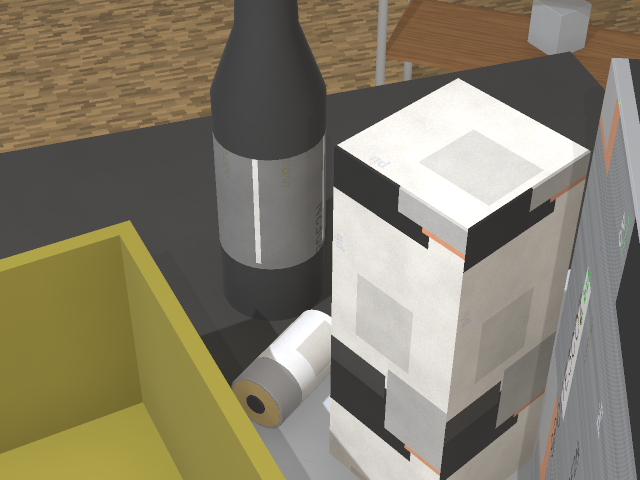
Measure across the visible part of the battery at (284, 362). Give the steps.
Real span ≈ 3.2 cm
Opposite edges: (269, 347), (312, 390)
Apparent span = sqrt((312 - 269)^2 + (390 - 347)^2) = 61 px
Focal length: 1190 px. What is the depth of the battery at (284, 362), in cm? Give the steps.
Depth = focal length * real span / apparent span = 1190 * 3.2 / 61 = 62.4 cm
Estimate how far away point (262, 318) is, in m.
0.679
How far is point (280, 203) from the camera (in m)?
0.623
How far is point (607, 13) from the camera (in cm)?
267.3
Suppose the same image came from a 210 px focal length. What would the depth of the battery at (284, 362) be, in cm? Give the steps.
Depth = focal length * real span / apparent span = 210 * 3.2 / 61 = 11.0 cm
